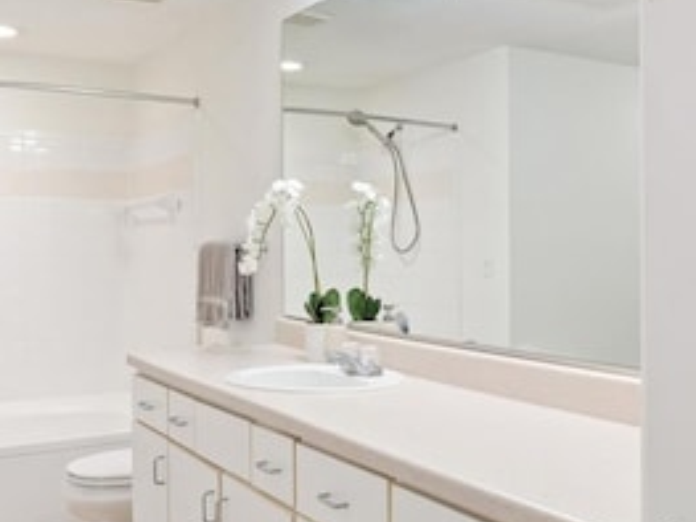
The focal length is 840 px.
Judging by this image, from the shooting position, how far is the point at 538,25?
196 centimetres

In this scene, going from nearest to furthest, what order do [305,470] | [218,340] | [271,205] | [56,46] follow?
[305,470], [271,205], [218,340], [56,46]

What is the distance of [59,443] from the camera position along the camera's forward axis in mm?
3622

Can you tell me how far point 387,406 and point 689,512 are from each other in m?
1.03

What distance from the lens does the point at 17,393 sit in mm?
4496

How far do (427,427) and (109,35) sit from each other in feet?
10.3

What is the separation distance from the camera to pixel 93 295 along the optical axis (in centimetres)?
470

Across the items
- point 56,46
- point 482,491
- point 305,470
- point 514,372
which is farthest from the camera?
point 56,46

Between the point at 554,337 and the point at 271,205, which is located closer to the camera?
the point at 554,337

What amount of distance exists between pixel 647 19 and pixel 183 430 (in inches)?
69.5

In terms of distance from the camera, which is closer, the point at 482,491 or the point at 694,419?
the point at 694,419

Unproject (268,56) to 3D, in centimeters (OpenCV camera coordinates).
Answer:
(-30, -77, 317)

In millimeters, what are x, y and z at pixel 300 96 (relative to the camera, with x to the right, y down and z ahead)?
(-161, -566, 2897)

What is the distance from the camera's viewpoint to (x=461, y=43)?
2.21 m

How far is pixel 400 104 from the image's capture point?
244 centimetres

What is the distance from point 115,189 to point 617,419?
3.66 meters

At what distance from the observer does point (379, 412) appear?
1.76 m

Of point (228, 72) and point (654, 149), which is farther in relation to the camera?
point (228, 72)

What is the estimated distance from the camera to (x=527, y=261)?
1980 millimetres

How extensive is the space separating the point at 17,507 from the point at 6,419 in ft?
2.75

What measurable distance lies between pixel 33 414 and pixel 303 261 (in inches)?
85.7

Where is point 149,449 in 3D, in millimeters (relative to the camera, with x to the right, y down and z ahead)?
(-607, 577, 2621)

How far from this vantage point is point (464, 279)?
221cm
